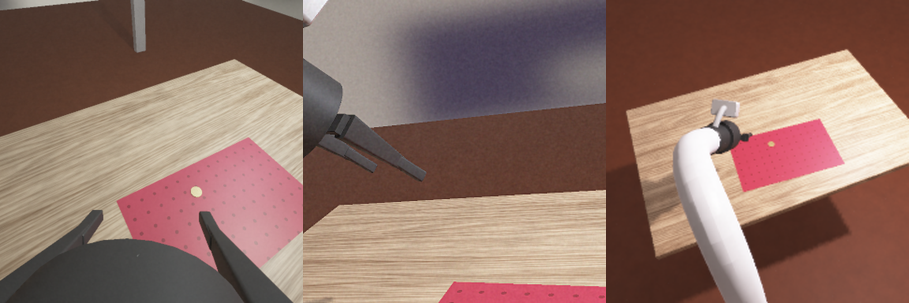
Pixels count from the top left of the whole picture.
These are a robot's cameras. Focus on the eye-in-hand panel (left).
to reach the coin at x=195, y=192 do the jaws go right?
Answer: yes
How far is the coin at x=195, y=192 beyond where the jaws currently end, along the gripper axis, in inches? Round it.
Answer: Something like 8 inches.
